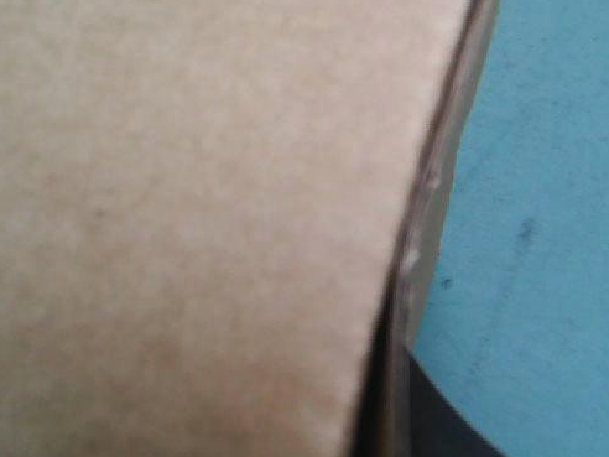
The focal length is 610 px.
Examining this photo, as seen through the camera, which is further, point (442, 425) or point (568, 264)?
point (568, 264)

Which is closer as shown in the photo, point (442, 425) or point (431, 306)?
point (442, 425)

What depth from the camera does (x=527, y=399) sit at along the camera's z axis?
20.9cm

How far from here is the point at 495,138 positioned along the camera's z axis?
0.772 feet

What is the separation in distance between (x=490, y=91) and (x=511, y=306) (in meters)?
0.086

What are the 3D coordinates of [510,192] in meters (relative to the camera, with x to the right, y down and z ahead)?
(0.078, -0.014, 0.229)

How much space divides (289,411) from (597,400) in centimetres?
17.0

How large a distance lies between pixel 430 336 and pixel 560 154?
0.281 feet

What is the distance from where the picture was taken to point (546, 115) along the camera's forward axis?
0.235m

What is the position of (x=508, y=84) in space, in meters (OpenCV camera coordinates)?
(0.082, -0.058, 0.240)

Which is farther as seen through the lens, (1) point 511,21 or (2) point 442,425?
(1) point 511,21

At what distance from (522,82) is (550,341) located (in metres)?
0.101

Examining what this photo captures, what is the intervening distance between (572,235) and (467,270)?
0.040 metres

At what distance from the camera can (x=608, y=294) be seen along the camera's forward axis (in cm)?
21.4

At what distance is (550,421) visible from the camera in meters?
0.206

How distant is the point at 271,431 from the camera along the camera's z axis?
0.235ft

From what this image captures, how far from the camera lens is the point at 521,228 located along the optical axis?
0.736 feet

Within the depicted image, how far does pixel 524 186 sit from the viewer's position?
0.228 metres

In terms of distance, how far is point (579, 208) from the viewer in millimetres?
223

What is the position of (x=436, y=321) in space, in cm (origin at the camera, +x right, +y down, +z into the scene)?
(4.8, 3.3, 22.1)

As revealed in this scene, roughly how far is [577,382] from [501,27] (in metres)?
0.141
